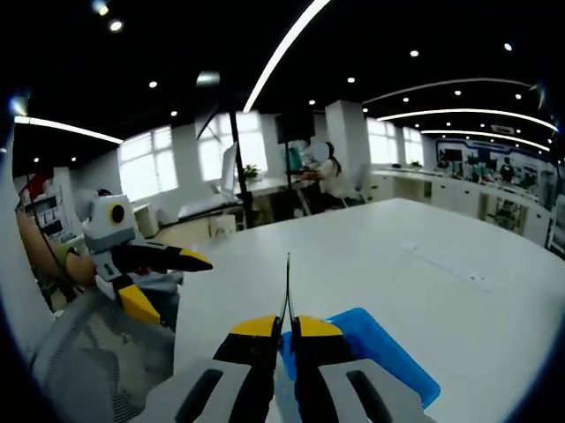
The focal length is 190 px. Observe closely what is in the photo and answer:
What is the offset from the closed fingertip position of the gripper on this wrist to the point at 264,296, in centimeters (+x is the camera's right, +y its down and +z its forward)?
(-4.5, 7.6, 21.8)

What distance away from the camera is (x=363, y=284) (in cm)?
34.0

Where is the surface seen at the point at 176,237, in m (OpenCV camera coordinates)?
(-2.019, 0.217, 3.027)

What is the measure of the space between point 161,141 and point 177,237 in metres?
2.315

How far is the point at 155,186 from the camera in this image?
11.426ft

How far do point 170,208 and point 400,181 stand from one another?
187.57 inches

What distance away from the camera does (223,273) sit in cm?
43.5

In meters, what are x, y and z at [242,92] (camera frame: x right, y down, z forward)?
(-0.862, -2.690, 2.962)

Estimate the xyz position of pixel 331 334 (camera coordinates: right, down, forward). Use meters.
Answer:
(0.022, 0.052, 0.076)

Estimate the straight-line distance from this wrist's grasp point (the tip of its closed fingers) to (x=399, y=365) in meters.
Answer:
0.151

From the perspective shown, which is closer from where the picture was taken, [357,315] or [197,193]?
[357,315]

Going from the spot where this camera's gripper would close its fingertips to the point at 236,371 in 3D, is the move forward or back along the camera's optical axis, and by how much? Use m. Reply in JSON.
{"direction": "back", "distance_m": 0.078}

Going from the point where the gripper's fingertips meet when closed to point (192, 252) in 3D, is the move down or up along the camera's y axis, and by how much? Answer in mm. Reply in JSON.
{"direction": "up", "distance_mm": 27}

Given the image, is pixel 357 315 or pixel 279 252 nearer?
pixel 357 315

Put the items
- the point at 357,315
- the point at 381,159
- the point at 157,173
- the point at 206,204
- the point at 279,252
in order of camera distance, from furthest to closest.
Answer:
the point at 381,159, the point at 157,173, the point at 206,204, the point at 279,252, the point at 357,315

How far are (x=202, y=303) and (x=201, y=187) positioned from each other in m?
4.126

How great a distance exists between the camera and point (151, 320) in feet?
0.329

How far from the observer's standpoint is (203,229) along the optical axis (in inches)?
128.90

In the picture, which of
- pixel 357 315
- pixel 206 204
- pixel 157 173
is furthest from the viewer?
pixel 157 173

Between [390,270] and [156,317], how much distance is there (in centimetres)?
42.4

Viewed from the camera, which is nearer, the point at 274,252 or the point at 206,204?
the point at 274,252

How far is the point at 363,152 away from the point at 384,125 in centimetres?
199.4

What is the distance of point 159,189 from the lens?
3546 millimetres

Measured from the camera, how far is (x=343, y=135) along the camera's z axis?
3.500 metres

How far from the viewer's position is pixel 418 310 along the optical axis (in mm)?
235

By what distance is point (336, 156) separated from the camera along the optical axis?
3.924 meters

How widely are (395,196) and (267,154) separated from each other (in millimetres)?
3014
